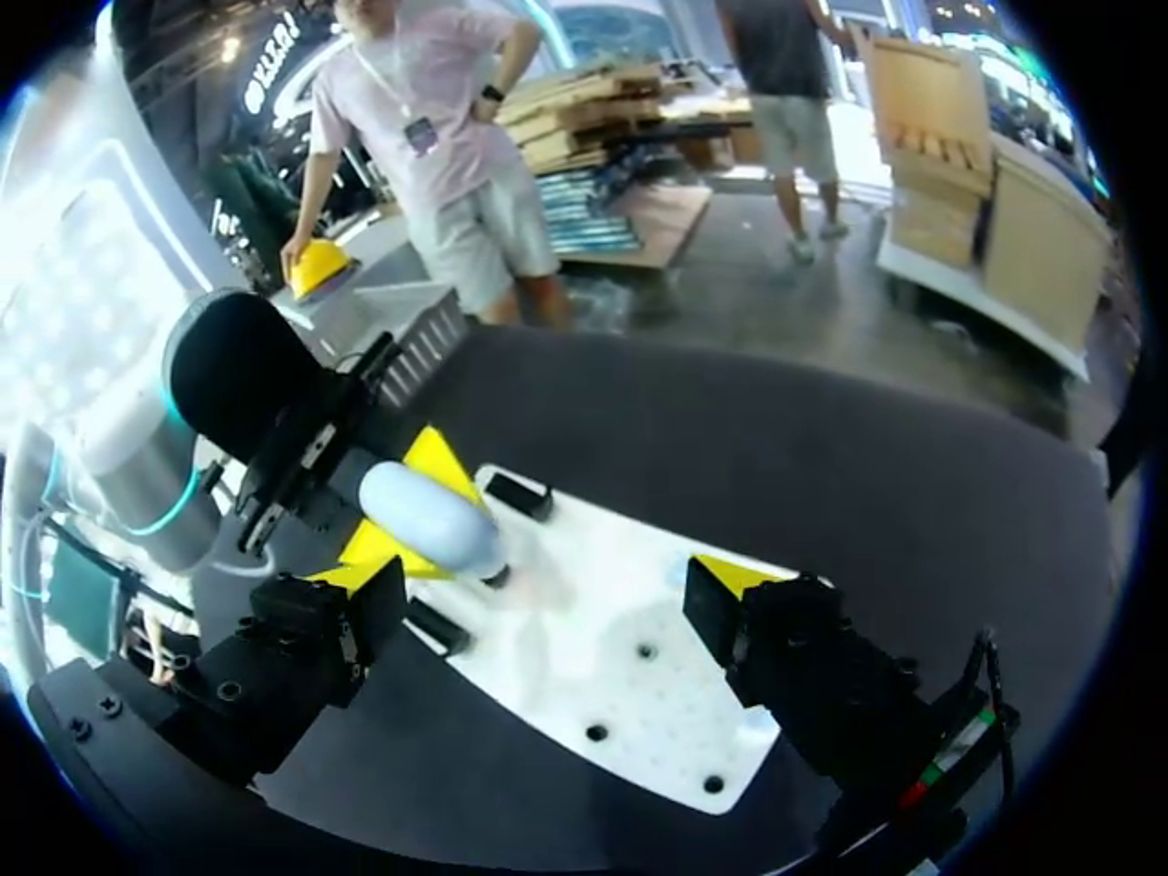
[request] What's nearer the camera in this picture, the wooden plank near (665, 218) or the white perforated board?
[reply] white perforated board
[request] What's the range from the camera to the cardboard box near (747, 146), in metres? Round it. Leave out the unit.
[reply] 1.99
